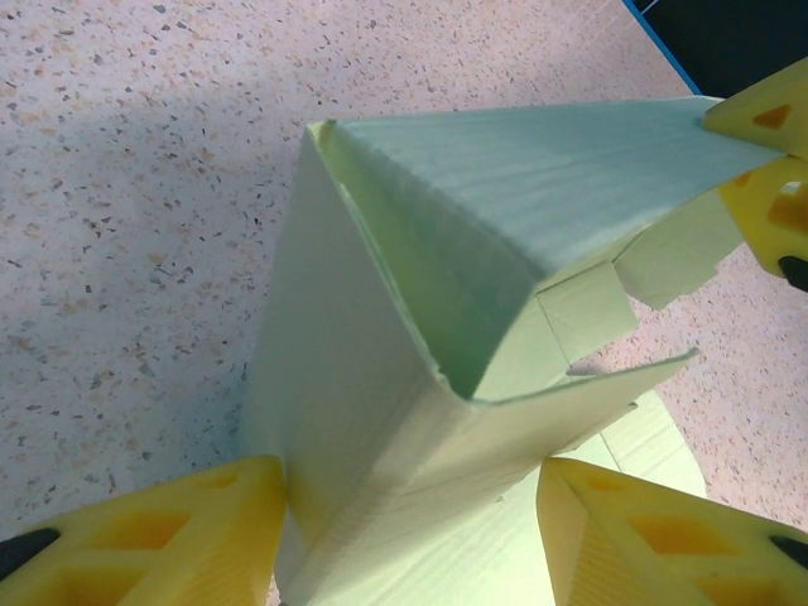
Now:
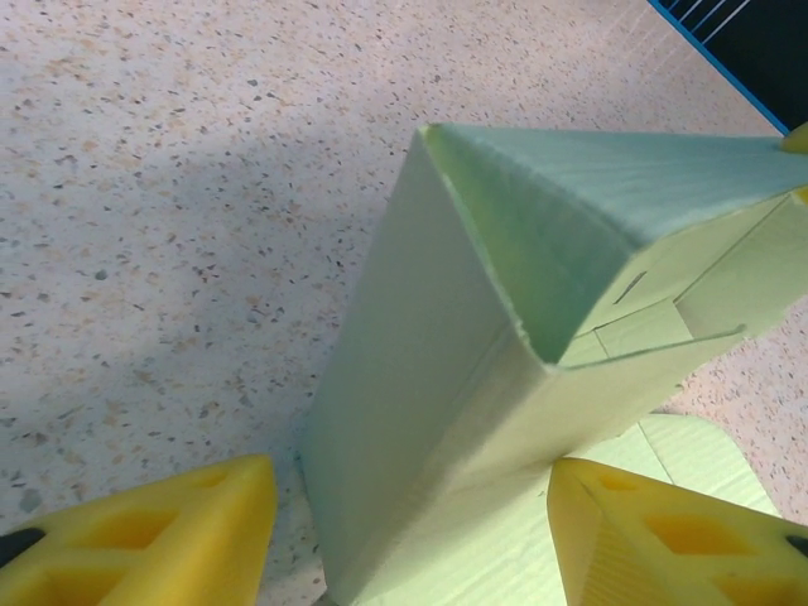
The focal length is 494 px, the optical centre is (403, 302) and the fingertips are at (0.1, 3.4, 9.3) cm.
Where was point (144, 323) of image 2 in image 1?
[22, 282]
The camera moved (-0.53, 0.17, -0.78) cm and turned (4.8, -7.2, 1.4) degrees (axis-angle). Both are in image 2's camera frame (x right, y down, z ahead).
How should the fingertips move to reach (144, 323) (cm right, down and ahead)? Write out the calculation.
Same point in image 1: (22, 282)
Lens distortion: small, but the parallax is too slight for a reliable depth
Depth by eye ≈ 14.5 cm
Right of the camera = (x - centre x) * depth / focal length = (144 - 403) * 14.5 / 494 = -7.6 cm
Down from the camera = (y - centre y) * depth / focal length = (323 - 302) * 14.5 / 494 = 0.6 cm
Offset = (right, down, depth) - fingertips = (-7.6, 0.6, 14.5) - (0.1, 3.4, 9.3) = (-7.7, -2.8, 5.2) cm
Would closing now pinch that exact spot? no
